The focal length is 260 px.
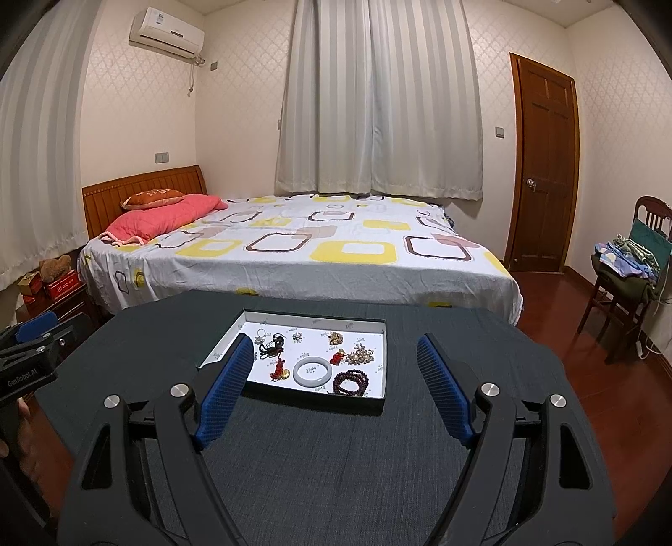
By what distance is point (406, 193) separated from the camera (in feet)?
6.097

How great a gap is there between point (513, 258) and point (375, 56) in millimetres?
2067

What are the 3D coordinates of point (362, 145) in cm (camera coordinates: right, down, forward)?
(19.7, -93.1, 177.0)

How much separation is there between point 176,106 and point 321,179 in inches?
61.01

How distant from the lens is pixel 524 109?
141.3 centimetres

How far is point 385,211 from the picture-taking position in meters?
1.459

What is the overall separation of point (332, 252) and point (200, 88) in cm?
237.7

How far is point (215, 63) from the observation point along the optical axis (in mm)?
1677

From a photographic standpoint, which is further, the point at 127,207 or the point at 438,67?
the point at 438,67

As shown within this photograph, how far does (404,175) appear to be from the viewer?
181.4cm

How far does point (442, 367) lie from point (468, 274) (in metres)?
0.644

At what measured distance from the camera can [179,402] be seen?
6.8 cm

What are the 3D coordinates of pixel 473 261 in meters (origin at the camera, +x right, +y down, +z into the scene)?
(0.426, -0.029, 0.725)

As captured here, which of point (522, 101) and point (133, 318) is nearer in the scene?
point (133, 318)

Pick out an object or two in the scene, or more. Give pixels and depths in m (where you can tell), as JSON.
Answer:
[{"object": "white floor", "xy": [313, 346], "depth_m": 0.503}, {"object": "pale jade bangle", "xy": [312, 371]}, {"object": "wooden door", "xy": [542, 167], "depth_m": 1.568}, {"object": "pearl brooch", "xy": [359, 355], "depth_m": 0.472}, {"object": "dark table", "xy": [294, 454], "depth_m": 0.286}, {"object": "chair", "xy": [621, 285]}]

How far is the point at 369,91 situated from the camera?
5.234 ft

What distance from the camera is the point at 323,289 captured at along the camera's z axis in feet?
2.389

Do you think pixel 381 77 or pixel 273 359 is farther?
pixel 381 77
